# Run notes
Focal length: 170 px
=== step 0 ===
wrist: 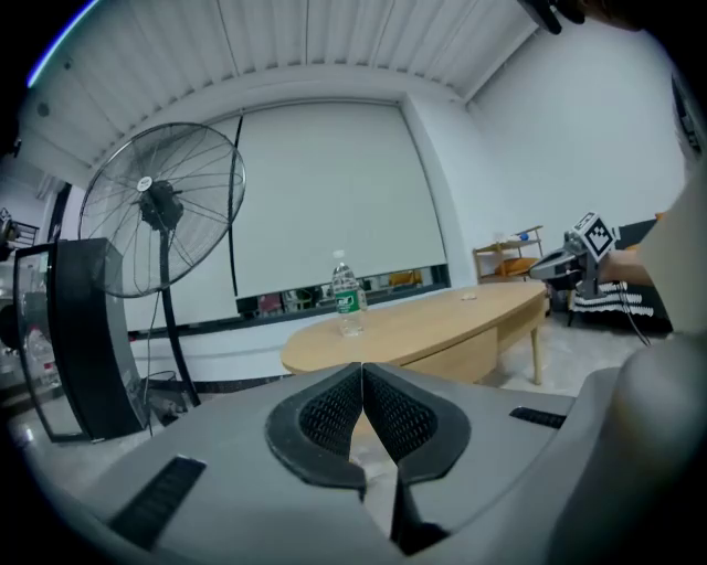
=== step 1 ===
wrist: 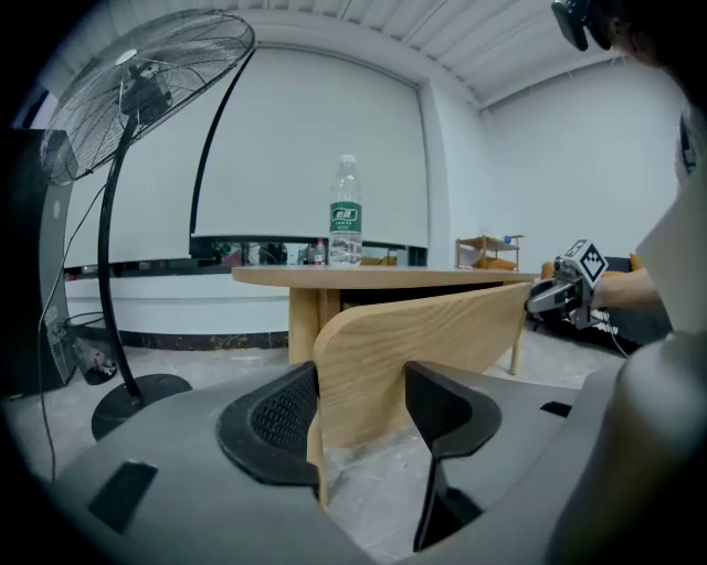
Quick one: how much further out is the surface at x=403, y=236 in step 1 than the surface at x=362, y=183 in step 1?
Seen from the camera, the surface at x=403, y=236 in step 1 lies further off than the surface at x=362, y=183 in step 1 by about 0.18 m.
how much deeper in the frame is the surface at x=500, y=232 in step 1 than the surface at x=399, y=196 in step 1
The extra depth of the surface at x=500, y=232 in step 1 over the surface at x=399, y=196 in step 1 is 0.33 m.
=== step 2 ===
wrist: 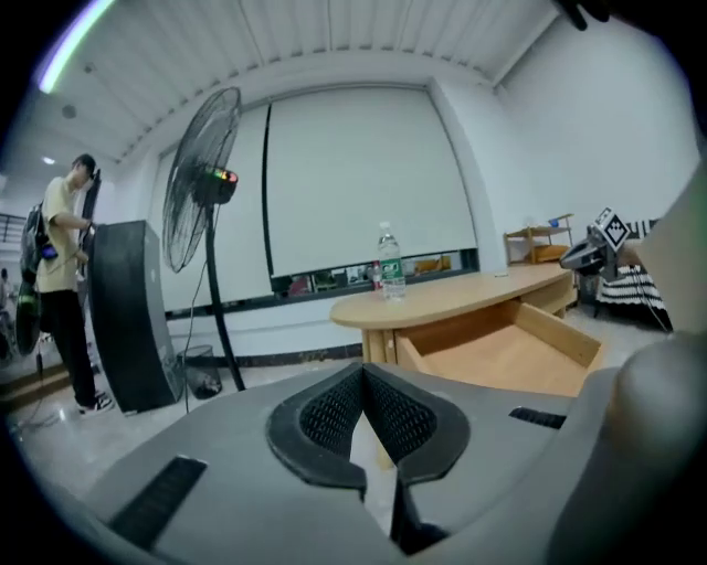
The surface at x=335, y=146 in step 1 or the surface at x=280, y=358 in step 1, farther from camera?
For the surface at x=335, y=146 in step 1 versus the surface at x=280, y=358 in step 1, the deeper object is the surface at x=335, y=146 in step 1.
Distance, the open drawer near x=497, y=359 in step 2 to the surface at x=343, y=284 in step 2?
In the real scene, the open drawer near x=497, y=359 in step 2 and the surface at x=343, y=284 in step 2 are separated by 1.10 m, point to point.
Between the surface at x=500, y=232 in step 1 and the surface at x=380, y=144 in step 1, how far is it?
The straight-line distance between the surface at x=380, y=144 in step 1 and the surface at x=500, y=232 in step 1 is 1.65 m.
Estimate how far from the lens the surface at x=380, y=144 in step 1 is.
The distance between the lens and the surface at x=380, y=144 in step 1 is 1.11 m.
